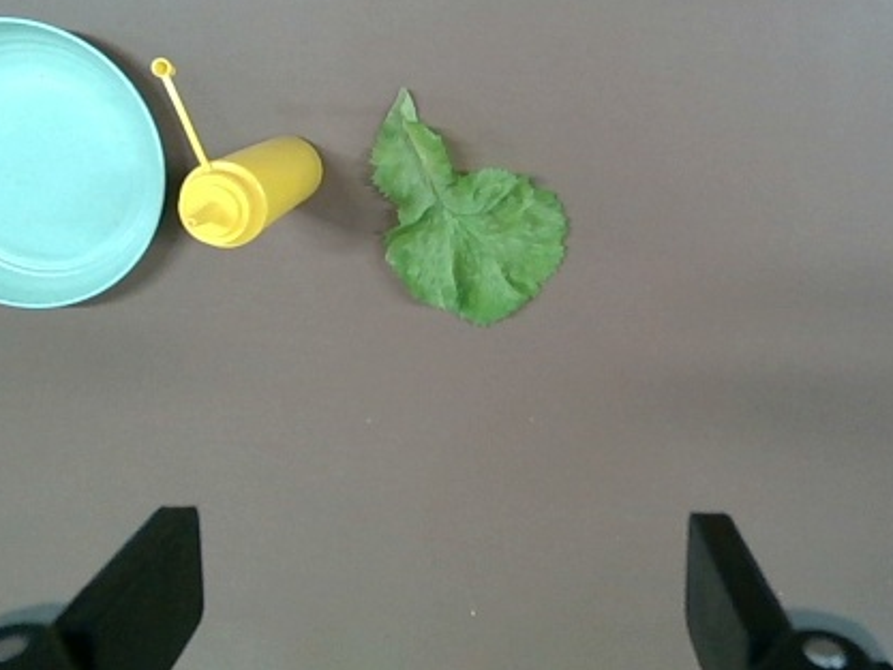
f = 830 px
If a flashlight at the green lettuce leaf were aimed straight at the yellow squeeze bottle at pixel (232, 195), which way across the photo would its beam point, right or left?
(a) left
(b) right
a

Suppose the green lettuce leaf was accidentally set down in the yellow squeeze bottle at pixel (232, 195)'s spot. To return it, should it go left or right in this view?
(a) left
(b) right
b

